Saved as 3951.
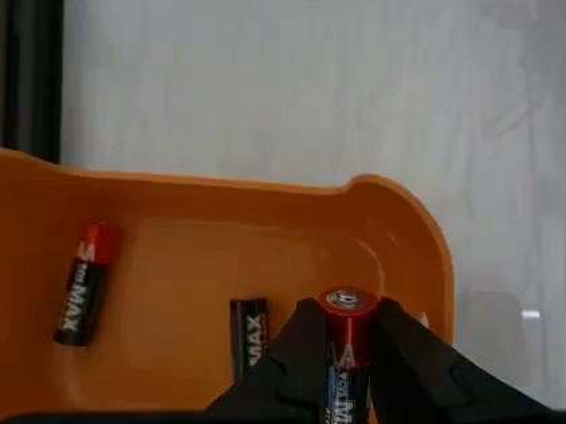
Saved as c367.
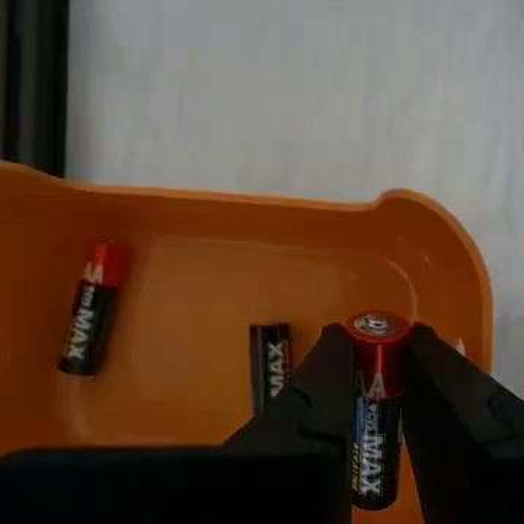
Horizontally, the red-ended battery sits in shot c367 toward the left.
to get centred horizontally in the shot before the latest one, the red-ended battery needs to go right.
